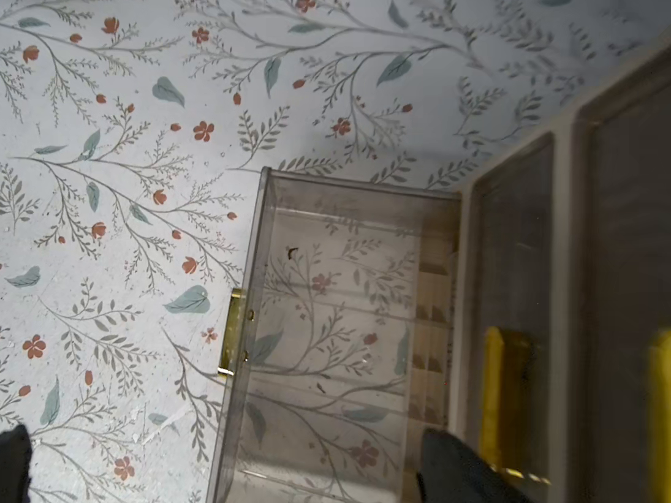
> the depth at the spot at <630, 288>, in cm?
I'd say 13.6 centimeters.
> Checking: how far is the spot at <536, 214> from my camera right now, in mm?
Looks like 181 millimeters.
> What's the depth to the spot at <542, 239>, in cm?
Around 17.6 centimeters.
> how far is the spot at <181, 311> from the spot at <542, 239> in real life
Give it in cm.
Close to 22.1 centimeters.
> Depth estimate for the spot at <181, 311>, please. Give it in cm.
28.7 centimeters from the camera.
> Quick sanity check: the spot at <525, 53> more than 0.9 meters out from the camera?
No
